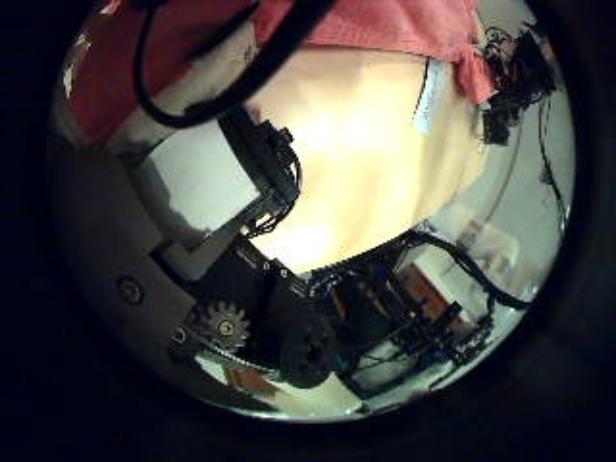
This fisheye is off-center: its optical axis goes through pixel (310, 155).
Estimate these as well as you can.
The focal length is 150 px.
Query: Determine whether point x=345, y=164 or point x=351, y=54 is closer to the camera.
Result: Point x=351, y=54.
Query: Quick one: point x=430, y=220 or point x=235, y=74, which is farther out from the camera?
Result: Point x=430, y=220.
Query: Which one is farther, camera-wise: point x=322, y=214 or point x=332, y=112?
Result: Point x=322, y=214.
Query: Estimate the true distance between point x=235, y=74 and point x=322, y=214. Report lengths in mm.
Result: 134 mm.
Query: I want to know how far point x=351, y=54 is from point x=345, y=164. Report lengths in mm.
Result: 86 mm.
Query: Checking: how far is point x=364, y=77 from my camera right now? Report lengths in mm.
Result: 98 mm.
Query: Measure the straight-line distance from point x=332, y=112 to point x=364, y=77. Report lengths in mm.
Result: 38 mm.
